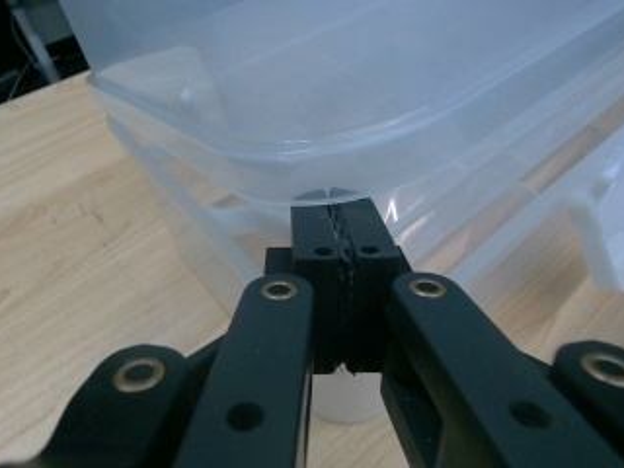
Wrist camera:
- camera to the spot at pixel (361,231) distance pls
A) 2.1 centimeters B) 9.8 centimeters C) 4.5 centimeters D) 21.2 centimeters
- B) 9.8 centimeters
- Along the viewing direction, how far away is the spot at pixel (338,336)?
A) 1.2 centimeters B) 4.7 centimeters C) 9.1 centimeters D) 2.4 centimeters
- C) 9.1 centimeters
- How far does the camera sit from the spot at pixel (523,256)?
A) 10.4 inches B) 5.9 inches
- A) 10.4 inches
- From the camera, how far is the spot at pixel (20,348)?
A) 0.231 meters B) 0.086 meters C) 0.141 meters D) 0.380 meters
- A) 0.231 meters
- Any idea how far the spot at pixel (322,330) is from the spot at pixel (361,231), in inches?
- 1.0 inches.
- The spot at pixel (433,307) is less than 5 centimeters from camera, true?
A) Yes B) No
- B) No
